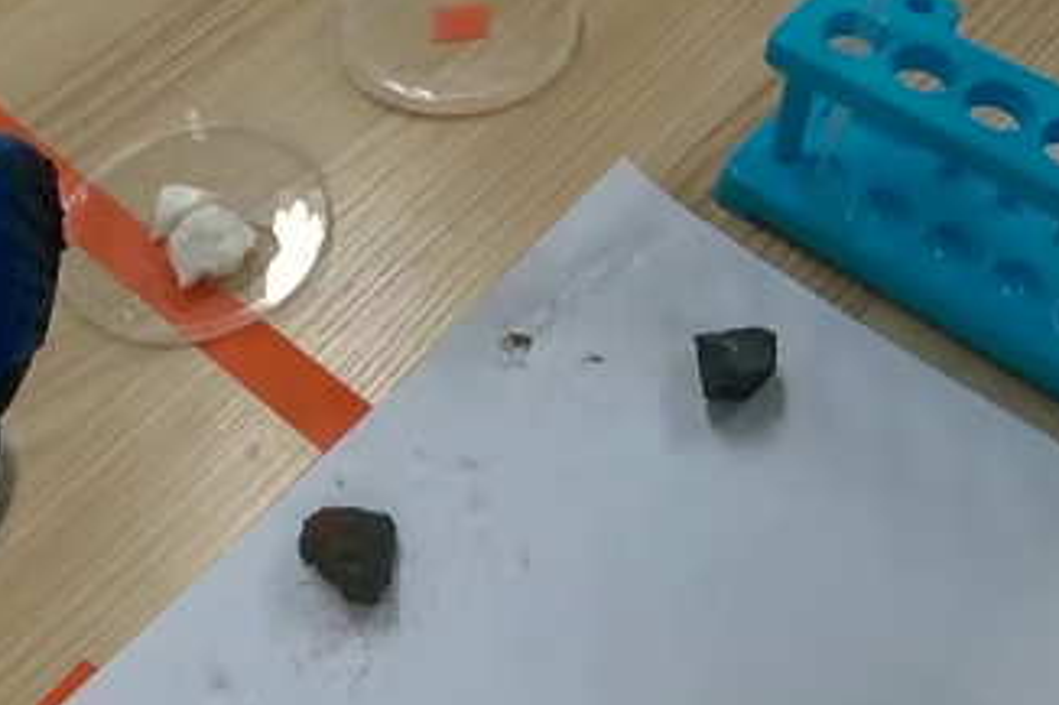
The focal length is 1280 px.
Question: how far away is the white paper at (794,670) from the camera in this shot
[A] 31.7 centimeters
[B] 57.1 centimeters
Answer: [A]

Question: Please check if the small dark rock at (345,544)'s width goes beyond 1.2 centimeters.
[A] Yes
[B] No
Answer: [A]

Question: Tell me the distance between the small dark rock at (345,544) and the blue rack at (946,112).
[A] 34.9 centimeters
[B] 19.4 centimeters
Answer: [B]

